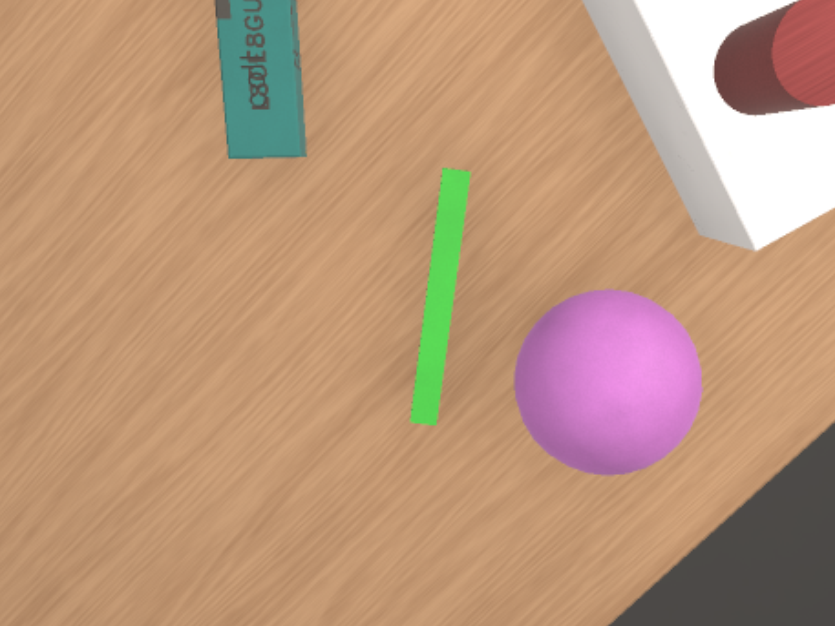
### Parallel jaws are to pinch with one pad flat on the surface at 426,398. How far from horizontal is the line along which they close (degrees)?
90

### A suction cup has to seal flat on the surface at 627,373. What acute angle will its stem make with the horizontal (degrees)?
69

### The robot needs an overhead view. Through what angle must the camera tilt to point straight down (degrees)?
10

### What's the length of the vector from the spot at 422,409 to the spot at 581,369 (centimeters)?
7

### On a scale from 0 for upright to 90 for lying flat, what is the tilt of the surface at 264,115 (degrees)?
90

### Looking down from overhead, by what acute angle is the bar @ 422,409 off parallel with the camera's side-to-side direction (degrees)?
83

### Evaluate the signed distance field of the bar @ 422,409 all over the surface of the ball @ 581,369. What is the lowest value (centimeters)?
3

